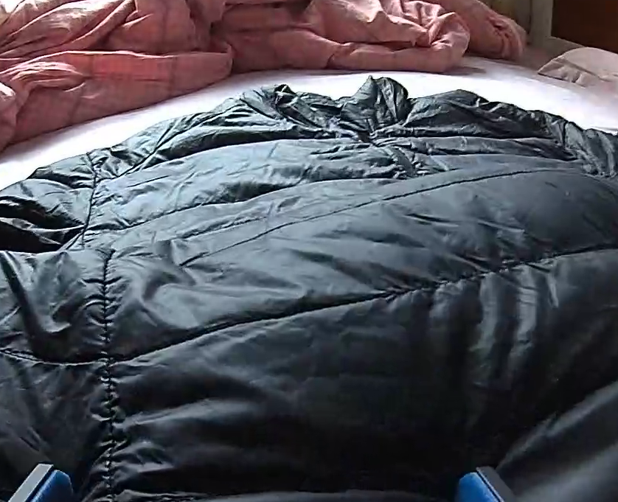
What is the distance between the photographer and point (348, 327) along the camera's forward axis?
0.361 feet

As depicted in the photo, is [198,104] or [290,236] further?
[198,104]

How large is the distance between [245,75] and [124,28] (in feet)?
0.651

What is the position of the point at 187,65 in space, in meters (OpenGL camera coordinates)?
(-0.157, 0.261, -0.574)

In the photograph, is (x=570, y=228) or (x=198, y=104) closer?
(x=570, y=228)

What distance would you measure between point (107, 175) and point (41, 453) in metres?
0.242

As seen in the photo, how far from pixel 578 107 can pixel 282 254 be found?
2.235 feet

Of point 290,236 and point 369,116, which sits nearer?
point 290,236

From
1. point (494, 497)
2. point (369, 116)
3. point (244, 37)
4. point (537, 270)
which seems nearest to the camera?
point (494, 497)

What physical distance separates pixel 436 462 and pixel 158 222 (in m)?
0.177

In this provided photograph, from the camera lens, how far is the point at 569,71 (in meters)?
0.838

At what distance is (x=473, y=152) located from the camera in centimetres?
32.8

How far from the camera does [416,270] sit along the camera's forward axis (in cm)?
12.4

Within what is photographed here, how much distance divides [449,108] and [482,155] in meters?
0.098

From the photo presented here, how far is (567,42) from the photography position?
4.088 ft

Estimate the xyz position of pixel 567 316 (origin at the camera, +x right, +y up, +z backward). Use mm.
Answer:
(72, -15, -111)

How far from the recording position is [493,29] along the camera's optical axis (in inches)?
35.74

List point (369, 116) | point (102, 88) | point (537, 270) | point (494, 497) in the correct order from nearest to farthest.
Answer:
point (494, 497) → point (537, 270) → point (369, 116) → point (102, 88)

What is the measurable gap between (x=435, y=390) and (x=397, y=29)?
714mm

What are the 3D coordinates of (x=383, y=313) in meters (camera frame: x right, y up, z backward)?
(0.019, -0.015, -0.112)

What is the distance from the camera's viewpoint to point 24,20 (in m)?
0.480

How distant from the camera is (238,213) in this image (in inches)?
8.62

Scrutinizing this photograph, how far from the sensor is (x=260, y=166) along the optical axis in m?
0.270
